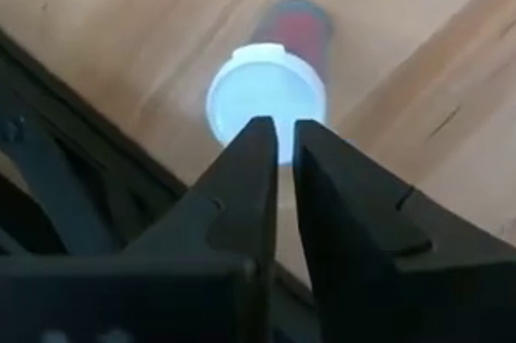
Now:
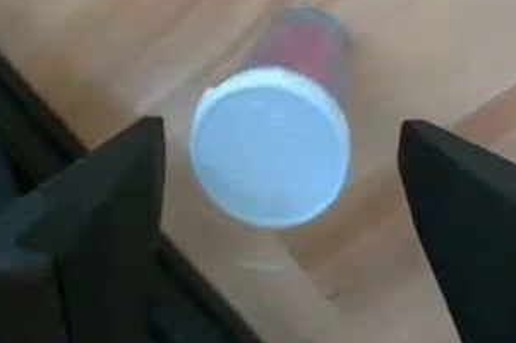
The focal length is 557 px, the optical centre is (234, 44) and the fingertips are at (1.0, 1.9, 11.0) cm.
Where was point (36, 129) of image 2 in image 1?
[76, 115]
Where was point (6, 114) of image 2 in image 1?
[47, 104]
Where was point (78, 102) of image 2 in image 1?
[103, 89]
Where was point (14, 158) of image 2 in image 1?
[61, 139]
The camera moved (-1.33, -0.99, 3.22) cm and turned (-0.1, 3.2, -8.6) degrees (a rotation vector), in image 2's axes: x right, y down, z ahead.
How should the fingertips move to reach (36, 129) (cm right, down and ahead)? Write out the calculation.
Match in image 1: (76, 115)
Lens distortion: small
Without the rotation = (76, 115) rotated by (0.1, -3.2, 8.6) degrees = (33, 88)
Parallax in y = 88 - 129 = -41 px
Pixels from centre = 88 - 44 = 44 px
Depth = (focal length * move down - pixels from centre * move ahead) / parallax = (557 * (-0.99) - 44 * 3.22) / (-41) = (-551.43 - 141.68) / (-41) = -693.11 / (-41) = 16.9 cm
Right of the camera = (x - centre x) * depth / focal length = (36 - 234) * 16.9 / 557 = -6.0 cm
Down from the camera = (y - centre y) * depth / focal length = (129 - 44) * 16.9 / 557 = 2.6 cm
Offset = (right, down, depth) - fingertips = (-6.0, 2.6, 16.9) - (1.0, 1.9, 11.0) = (-7.0, 0.7, 5.9) cm
Is that point where the fingertips would close? no
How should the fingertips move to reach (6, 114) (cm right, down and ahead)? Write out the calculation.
Match in image 1: (47, 104)
Lens distortion: small
Without the rotation = (47, 104) rotated by (0.1, -3.2, 8.6) degrees = (5, 73)
Parallax in y = 73 - 114 = -41 px
Pixels from centre = 73 - 44 = 29 px
Depth = (focal length * move down - pixels from centre * move ahead) / parallax = (557 * (-0.99) - 29 * 3.22) / (-41) = (-551.43 - 93.38) / (-41) = -644.81 / (-41) = 15.7 cm
Right of the camera = (x - centre x) * depth / focal length = (6 - 234) * 15.7 / 557 = -6.4 cm
Down from the camera = (y - centre y) * depth / focal length = (114 - 44) * 15.7 / 557 = 2.0 cm
Offset = (right, down, depth) - fingertips = (-6.4, 2.0, 15.7) - (1.0, 1.9, 11.0) = (-7.4, 0.1, 4.7) cm
Is that point where the fingertips would close? no
